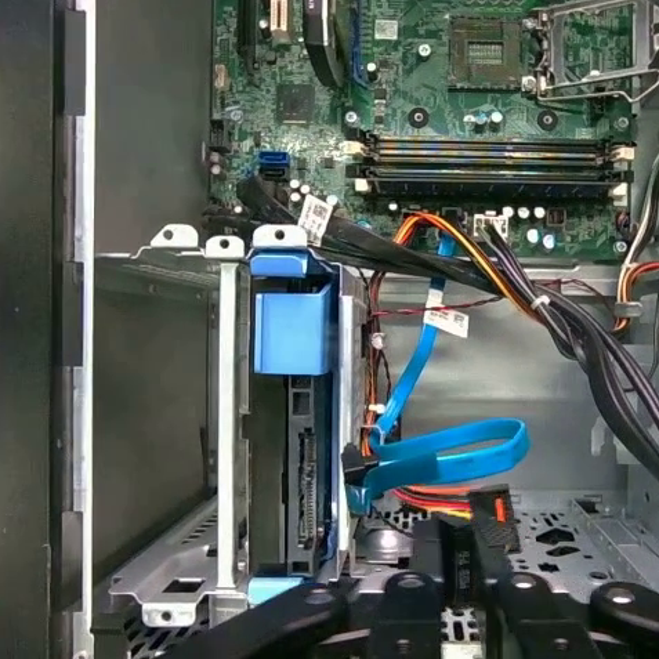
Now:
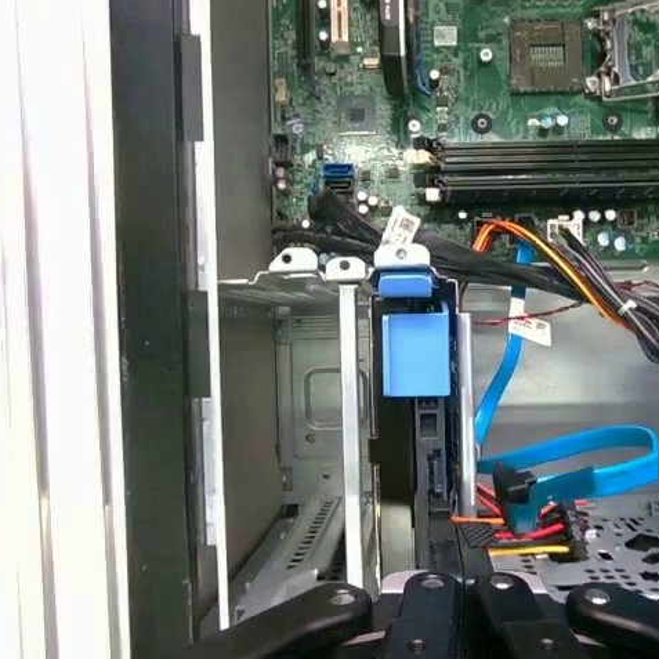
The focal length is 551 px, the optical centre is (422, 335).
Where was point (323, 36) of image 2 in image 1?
[263, 24]
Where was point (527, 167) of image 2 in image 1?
[457, 162]
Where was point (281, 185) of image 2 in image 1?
[215, 170]
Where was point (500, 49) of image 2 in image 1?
[440, 45]
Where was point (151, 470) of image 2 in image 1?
[16, 434]
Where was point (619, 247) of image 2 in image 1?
[548, 245]
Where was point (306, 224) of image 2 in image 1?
[238, 209]
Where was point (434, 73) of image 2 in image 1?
[371, 66]
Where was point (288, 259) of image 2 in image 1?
[169, 235]
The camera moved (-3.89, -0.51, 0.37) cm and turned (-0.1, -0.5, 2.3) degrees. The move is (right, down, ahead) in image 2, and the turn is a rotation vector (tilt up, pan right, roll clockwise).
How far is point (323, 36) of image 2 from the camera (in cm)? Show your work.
Match in image 1: (263, 24)
Lens distortion: small
With the camera's turn undone = (263, 24) rotated by (0.1, 0.5, -2.3) degrees = (256, 30)
Shift in x = 256 - 323 = -67 px
Pixels from centre = 256 - 422 = -166 px
Depth = (focal length * move right - pixels from centre * move ahead) / shift = (551 * (-3.89) - (-166) * 0.37) / (-67) = (-2143.39 - (-61.42)) / (-67) = -2081.97 / (-67) = 31.1 cm
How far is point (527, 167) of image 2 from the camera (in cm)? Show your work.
Match in image 1: (457, 162)
Lens distortion: small
With the camera's turn undone = (457, 162) rotated by (0.1, 0.5, -2.3) degrees = (455, 159)
Shift in x = 455 - 527 = -72 px
Pixels from centre = 455 - 422 = 33 px
Depth = (focal length * move right - pixels from centre * move ahead) / shift = (551 * (-3.89) - 33 * 0.37) / (-72) = (-2143.39 - 12.21) / (-72) = -2155.6 / (-72) = 29.9 cm
